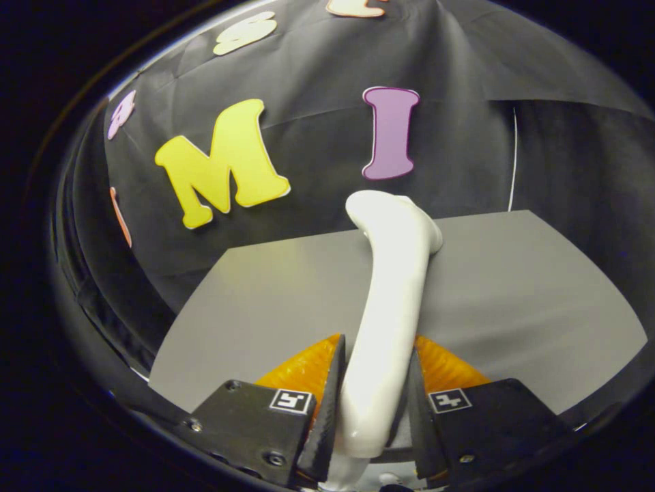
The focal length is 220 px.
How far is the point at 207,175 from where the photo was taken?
516 mm

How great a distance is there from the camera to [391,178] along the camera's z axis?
1.663 feet

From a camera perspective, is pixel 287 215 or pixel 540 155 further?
pixel 287 215

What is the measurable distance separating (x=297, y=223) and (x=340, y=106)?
1.200 feet

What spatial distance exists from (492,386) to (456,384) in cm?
1.9

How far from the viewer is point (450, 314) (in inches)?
5.34

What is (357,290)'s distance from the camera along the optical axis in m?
0.193

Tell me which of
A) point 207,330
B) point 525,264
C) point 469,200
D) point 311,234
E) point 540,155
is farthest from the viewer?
point 311,234

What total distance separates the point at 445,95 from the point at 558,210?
0.409 meters

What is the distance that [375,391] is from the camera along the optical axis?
8.1cm

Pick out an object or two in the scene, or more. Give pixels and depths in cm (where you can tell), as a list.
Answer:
- garment steamer (387,301)
- grey worktop (520,294): 12.2 cm
- black cloth wall (316,75)

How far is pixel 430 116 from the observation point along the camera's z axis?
385 mm

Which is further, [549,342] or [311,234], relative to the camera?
[311,234]

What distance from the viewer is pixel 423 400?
0.062 m

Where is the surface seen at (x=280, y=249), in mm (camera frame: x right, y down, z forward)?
(-66, 5, 305)

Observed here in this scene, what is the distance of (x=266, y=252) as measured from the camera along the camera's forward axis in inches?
12.19

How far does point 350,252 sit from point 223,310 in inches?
6.55

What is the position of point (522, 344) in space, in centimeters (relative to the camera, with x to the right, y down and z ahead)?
(12.5, 7.8, 8.7)
